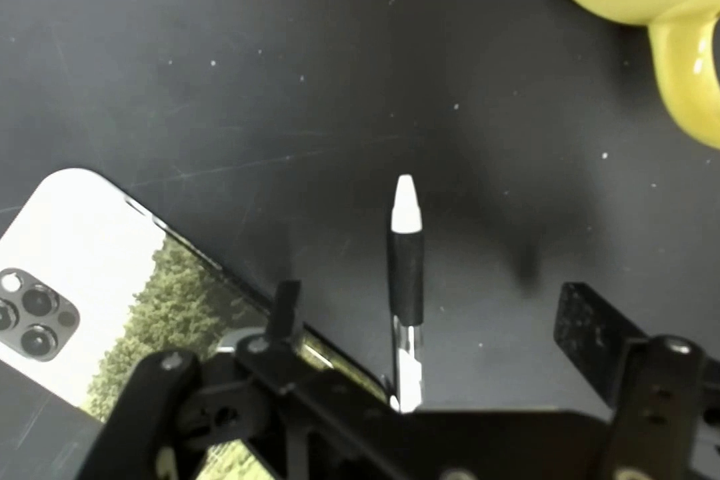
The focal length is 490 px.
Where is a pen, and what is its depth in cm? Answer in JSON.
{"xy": [406, 221], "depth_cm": 16.9}
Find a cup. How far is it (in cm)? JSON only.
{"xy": [681, 21], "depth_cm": 14.1}
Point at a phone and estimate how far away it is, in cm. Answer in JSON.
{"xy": [95, 292], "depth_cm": 16.9}
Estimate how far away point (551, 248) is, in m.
0.18
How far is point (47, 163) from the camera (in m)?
0.17
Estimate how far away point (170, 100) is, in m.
0.16
